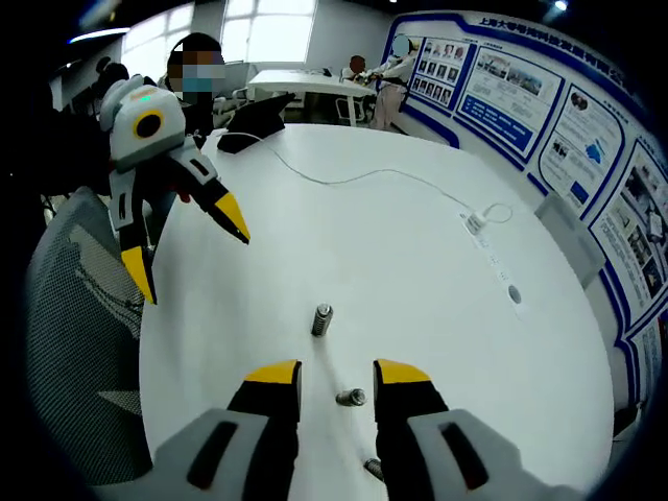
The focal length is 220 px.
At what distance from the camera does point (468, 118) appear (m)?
1.863m
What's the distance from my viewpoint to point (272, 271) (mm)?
267mm
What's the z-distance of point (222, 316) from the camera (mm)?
217mm
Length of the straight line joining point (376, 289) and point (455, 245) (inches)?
7.9in
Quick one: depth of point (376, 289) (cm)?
27.8cm
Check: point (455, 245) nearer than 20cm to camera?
No
